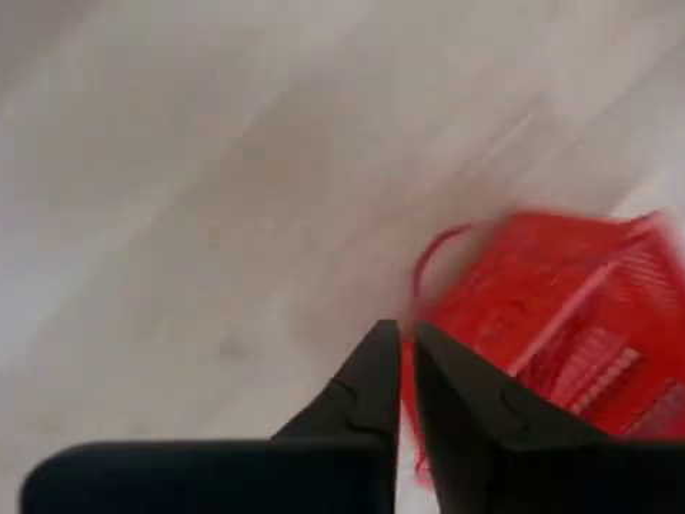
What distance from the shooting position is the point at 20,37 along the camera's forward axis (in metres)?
0.118

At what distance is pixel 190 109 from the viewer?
138mm

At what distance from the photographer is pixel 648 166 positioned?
220mm

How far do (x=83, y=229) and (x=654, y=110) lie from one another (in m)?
0.239

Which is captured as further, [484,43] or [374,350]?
[484,43]

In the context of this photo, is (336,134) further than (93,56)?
Yes

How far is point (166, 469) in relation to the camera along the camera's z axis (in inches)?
1.39

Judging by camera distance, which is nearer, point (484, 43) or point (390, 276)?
point (484, 43)

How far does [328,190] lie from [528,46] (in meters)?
0.093

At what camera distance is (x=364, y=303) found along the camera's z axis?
0.189m

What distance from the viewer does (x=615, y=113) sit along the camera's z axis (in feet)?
0.654

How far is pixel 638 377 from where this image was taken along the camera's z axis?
0.215m

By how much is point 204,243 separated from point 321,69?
6.8 cm

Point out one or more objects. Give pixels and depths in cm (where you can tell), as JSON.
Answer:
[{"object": "red basket", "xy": [587, 327], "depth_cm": 21.7}, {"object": "thin red rubber band", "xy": [420, 271]}]

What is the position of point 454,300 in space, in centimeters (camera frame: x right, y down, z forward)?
(4.8, 1.9, 19.8)

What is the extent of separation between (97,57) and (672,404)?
0.866ft

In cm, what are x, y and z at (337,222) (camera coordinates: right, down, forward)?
(-0.2, -1.3, 17.0)

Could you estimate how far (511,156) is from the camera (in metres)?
0.187
